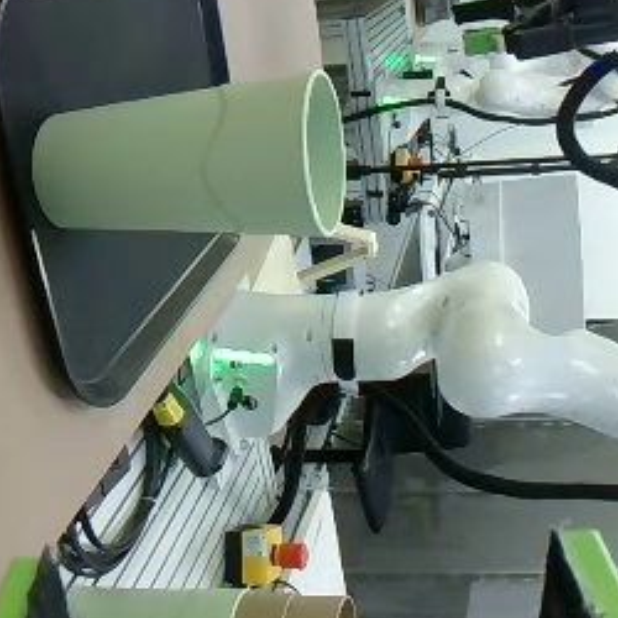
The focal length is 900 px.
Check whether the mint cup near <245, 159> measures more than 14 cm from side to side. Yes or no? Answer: no
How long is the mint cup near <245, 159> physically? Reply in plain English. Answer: Looks like 17.0 cm.
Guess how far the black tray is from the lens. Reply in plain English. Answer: Looks like 54.9 cm.
